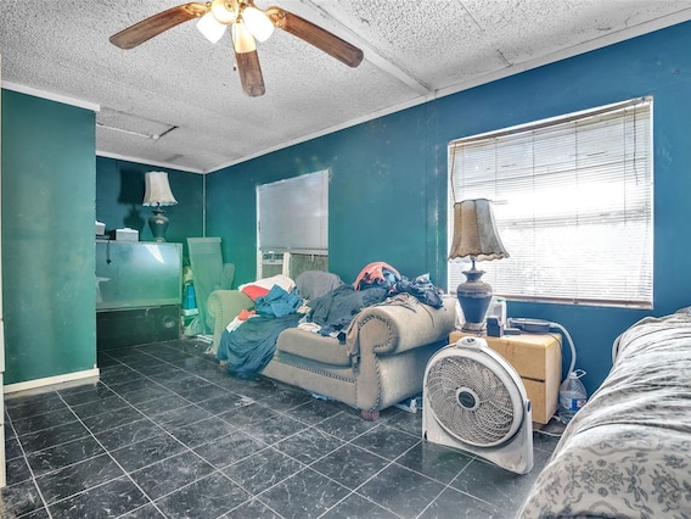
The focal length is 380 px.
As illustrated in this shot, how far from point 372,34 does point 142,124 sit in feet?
9.15

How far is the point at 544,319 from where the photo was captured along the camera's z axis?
257 centimetres

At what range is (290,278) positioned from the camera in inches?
172

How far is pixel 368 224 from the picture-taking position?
3.69m

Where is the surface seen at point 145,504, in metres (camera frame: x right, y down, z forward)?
(-0.82, 1.01, 1.61)

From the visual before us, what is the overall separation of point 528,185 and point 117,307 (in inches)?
169

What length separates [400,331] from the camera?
225 centimetres

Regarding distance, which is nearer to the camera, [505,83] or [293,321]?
[505,83]

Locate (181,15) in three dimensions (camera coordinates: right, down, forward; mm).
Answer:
(-725, -1085, 1724)

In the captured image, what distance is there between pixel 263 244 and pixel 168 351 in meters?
1.67

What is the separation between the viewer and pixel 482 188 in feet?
9.50

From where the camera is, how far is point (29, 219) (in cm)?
319

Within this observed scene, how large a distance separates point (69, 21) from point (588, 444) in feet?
10.1

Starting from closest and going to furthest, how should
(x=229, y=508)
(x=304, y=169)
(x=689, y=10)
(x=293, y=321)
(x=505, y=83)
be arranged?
(x=229, y=508)
(x=689, y=10)
(x=505, y=83)
(x=293, y=321)
(x=304, y=169)

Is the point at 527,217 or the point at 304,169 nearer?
the point at 527,217

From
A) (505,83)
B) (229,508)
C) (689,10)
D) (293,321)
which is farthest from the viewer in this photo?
(293,321)

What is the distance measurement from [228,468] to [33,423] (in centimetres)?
151

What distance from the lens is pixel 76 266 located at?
3.43 m

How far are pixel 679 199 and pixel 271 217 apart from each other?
3933 millimetres

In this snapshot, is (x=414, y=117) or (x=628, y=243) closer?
(x=628, y=243)

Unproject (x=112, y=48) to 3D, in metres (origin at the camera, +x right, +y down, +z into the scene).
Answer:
(-1.52, -1.38, 2.54)

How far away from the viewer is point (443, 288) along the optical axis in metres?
3.11

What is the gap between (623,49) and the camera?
2.25 meters
